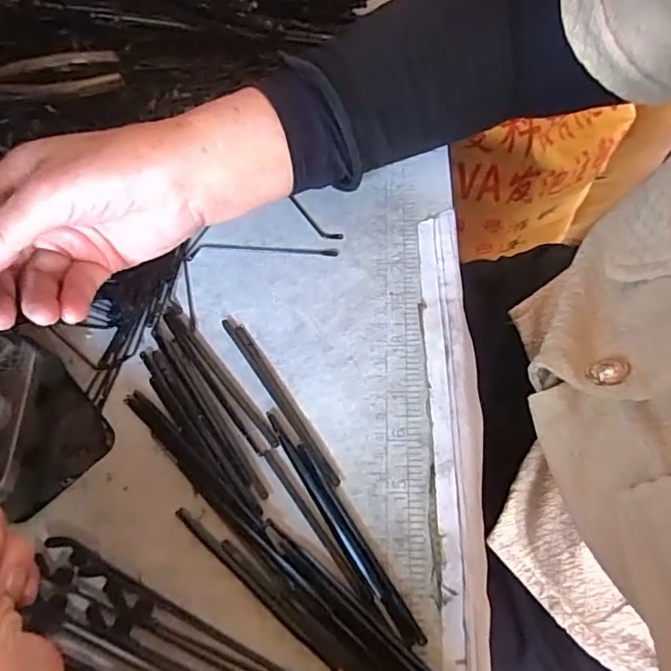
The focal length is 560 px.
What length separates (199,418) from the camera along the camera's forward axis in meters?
0.28

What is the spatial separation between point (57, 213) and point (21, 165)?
36 mm

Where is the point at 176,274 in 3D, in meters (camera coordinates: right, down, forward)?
(-0.091, -0.035, 0.321)

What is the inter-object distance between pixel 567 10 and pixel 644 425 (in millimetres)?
199

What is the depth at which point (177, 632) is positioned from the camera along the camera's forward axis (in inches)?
9.82

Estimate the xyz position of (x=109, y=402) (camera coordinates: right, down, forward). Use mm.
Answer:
(-119, 35, 294)

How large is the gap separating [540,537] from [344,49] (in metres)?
0.31

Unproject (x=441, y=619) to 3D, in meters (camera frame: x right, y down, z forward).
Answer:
(0.046, 0.124, 0.244)

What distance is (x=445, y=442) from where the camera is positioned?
0.888ft

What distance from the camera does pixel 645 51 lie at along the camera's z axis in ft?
0.83

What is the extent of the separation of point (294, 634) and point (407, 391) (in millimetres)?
123

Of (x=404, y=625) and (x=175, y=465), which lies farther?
(x=175, y=465)

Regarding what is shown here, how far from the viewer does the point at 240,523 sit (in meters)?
0.27

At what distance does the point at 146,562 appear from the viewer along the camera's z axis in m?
0.26

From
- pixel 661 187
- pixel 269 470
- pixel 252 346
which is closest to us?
pixel 661 187

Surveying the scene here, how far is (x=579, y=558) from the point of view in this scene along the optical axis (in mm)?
331

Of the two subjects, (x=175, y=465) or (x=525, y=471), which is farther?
(x=525, y=471)

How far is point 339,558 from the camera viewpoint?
0.844 feet

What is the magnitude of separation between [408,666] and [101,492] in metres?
0.16

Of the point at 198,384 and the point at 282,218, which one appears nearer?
the point at 198,384

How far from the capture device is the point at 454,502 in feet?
0.85

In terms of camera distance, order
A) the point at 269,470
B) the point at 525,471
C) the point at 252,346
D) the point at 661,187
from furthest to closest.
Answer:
the point at 525,471
the point at 252,346
the point at 269,470
the point at 661,187

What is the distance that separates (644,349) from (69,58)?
0.37 metres
